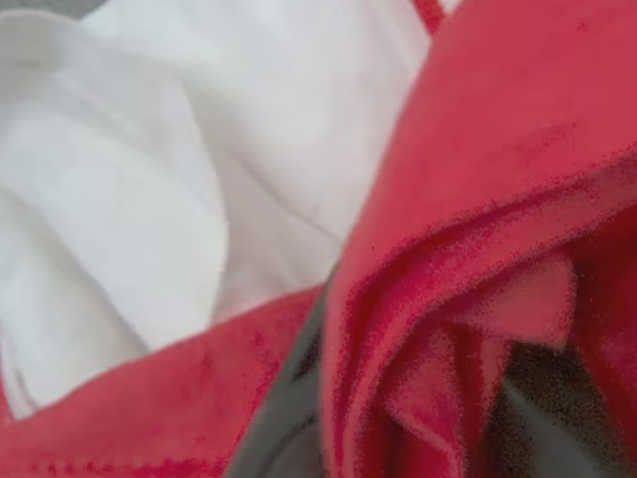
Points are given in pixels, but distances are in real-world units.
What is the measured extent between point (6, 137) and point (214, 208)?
0.044 metres

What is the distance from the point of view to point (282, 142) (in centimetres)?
13.2

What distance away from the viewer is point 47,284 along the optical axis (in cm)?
13.6

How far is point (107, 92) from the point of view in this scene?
139 millimetres

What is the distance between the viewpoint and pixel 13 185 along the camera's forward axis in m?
0.145

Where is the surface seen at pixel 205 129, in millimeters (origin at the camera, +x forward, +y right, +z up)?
(135, -19, 19)

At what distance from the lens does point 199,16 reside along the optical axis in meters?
0.141

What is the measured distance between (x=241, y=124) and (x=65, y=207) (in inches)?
1.32

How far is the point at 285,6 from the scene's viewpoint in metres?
0.133

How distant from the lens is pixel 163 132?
135 mm

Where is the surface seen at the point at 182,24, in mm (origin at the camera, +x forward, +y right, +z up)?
(142, -24, 39)

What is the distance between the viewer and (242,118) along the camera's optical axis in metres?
0.136

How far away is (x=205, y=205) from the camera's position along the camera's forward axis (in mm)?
129

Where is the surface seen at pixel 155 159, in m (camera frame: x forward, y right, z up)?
(0.135, -0.027, 0.014)
